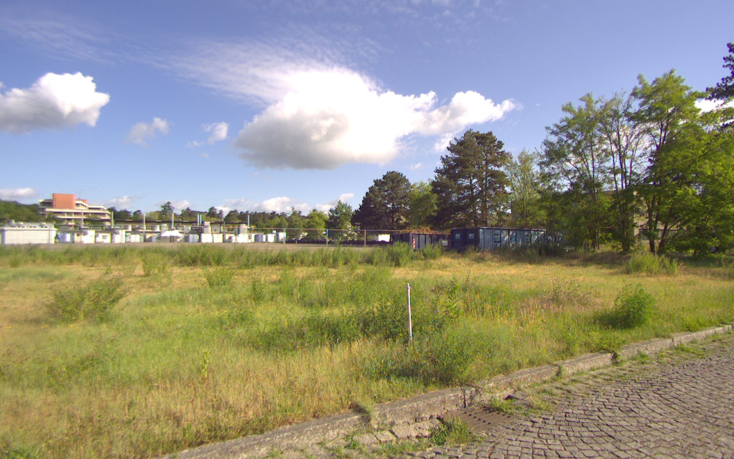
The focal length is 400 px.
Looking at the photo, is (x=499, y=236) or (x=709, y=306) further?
(x=499, y=236)

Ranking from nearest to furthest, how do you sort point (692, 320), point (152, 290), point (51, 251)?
point (692, 320), point (152, 290), point (51, 251)

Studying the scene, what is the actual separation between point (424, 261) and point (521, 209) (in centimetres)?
4903

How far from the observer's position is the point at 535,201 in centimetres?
2550

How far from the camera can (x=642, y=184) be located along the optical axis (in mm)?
20728

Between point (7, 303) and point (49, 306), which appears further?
point (7, 303)

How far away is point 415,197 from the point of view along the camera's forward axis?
79781 millimetres

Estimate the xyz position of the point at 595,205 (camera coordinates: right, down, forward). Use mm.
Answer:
(14034, -1397, 24103)

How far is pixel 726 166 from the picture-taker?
19011mm

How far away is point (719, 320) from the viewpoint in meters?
6.85

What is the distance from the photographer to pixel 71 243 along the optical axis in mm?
21171

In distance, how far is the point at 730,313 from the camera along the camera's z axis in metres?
7.24

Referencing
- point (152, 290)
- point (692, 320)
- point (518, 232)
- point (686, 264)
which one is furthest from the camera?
point (518, 232)

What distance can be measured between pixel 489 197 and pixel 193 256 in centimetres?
4970

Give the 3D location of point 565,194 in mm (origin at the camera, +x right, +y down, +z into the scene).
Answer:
(12011, -2051, 23801)

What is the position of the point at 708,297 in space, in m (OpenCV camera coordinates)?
(7.00, 1.34, 8.00)

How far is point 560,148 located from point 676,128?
575cm

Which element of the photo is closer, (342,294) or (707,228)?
(342,294)

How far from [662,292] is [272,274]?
10826mm

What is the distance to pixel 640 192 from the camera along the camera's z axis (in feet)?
65.7

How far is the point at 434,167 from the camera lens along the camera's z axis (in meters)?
65.1

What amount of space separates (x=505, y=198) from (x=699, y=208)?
129 ft

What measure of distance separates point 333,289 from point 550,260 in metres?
14.9
